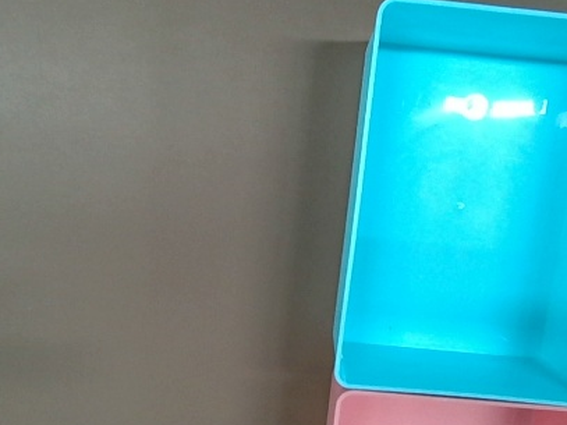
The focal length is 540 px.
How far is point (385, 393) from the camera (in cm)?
46.8
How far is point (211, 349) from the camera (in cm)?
56.8
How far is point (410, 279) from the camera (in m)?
0.56
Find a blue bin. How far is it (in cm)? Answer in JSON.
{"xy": [510, 128], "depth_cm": 52.8}
